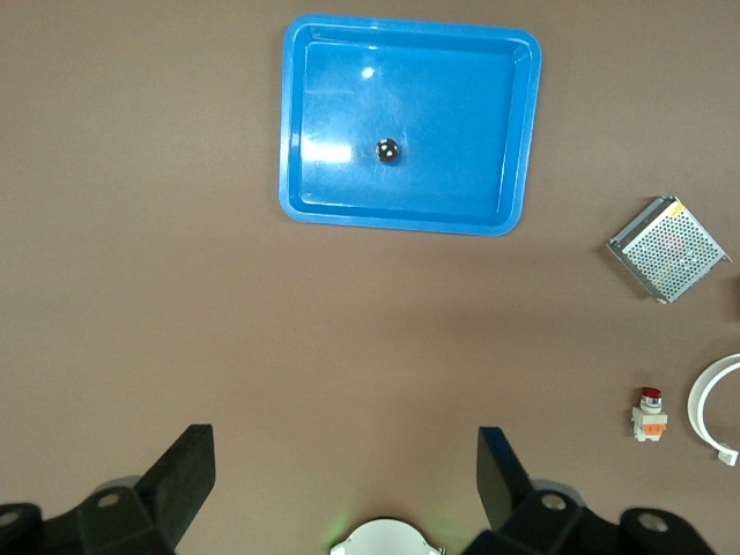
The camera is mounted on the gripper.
Edge to edge, the blue tray spans 33.5 centimeters.
From the lens, the capacitor is about 58.1 centimeters away.
